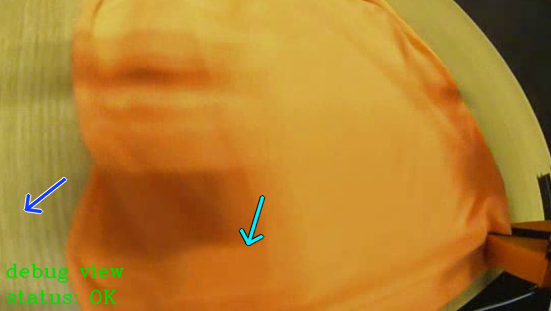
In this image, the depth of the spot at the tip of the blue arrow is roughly 11.4 centimeters.
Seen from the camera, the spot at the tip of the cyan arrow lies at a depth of 15.2 centimeters.
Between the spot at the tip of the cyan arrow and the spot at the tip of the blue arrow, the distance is 10.9 centimeters.
